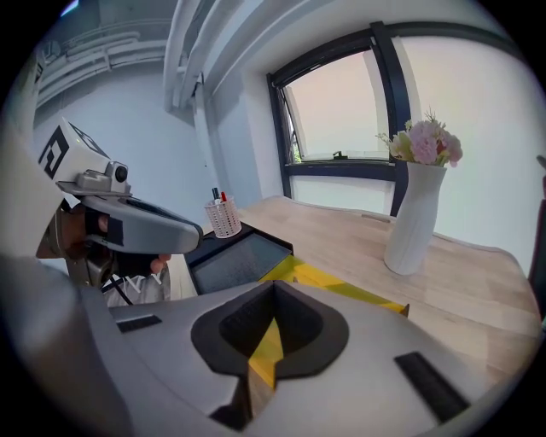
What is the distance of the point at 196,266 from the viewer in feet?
0.874

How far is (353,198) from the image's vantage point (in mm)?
837

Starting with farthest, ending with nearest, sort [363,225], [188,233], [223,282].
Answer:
[363,225] > [223,282] > [188,233]

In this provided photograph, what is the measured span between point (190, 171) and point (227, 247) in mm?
1601

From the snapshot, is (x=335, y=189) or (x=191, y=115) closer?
(x=335, y=189)

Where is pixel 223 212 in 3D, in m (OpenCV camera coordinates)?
(-0.131, -0.011, 0.315)

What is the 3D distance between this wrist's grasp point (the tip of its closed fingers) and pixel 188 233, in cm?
7.7

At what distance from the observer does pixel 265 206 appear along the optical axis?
2.504 ft

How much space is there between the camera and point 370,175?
65.6 cm

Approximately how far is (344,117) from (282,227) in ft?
3.098

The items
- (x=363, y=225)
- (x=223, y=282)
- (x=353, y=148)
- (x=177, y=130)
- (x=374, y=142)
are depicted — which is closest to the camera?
(x=223, y=282)

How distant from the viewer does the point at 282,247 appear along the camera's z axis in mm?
294

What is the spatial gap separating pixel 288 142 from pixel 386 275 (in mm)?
1187

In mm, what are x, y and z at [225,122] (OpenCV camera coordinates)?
(-507, -985, 1111)

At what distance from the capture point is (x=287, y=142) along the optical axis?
3.495 ft

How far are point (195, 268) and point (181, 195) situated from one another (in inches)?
62.73

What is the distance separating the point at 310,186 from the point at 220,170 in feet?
3.542

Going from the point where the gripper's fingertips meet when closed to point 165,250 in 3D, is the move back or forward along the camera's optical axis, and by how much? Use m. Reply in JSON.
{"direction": "back", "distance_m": 0.022}

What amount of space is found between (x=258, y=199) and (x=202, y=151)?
2.975ft

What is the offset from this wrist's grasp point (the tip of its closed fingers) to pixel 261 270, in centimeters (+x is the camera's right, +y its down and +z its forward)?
(-1.9, 5.1, 13.7)

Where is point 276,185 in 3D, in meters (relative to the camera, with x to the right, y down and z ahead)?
(0.021, -0.288, 1.146)

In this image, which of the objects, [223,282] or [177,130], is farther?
[177,130]

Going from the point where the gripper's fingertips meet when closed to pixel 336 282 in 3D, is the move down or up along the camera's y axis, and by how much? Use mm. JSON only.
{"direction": "down", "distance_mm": 70}

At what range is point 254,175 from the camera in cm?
104.5

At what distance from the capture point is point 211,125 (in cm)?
125.7

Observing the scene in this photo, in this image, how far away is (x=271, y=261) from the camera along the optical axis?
10.26 inches

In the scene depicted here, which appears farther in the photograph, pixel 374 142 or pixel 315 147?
pixel 315 147
